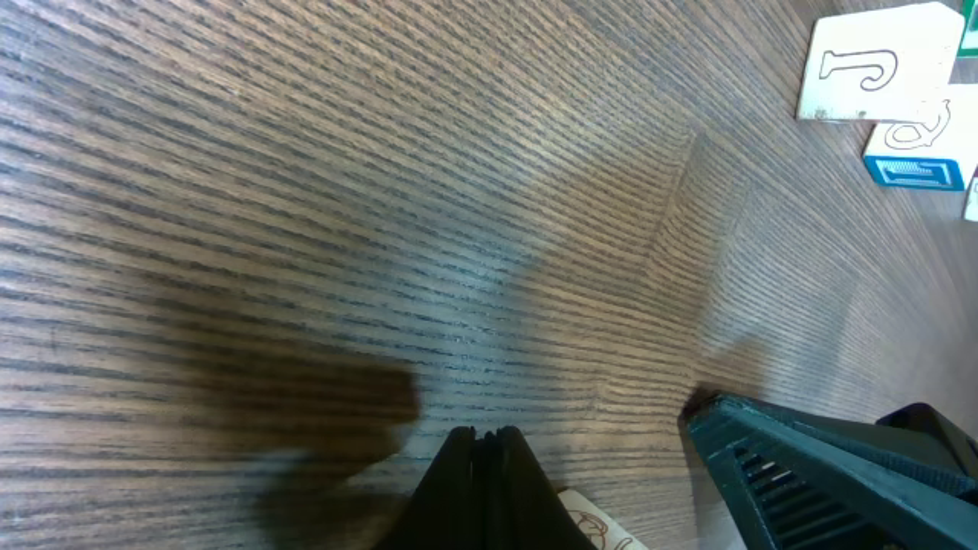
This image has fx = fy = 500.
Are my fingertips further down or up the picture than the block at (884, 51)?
down
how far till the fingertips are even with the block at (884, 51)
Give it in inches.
3.3
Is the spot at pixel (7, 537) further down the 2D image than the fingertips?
yes
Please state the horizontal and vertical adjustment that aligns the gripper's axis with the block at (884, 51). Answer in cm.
right: 11.2 / up: 6.8
